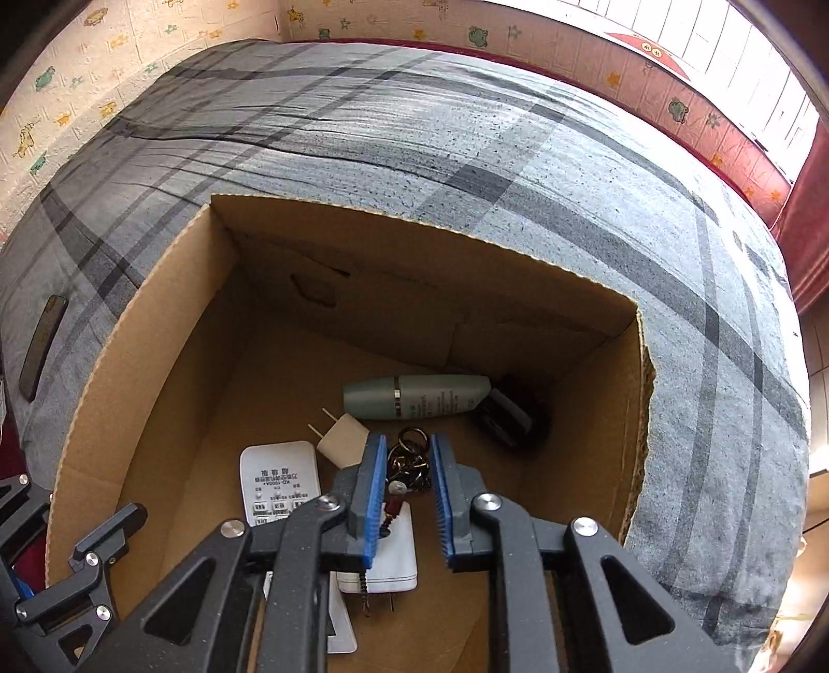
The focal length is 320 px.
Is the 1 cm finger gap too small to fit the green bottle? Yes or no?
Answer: Yes
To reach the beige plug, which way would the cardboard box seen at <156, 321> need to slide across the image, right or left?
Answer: right
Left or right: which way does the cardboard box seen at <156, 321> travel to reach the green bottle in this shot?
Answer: right
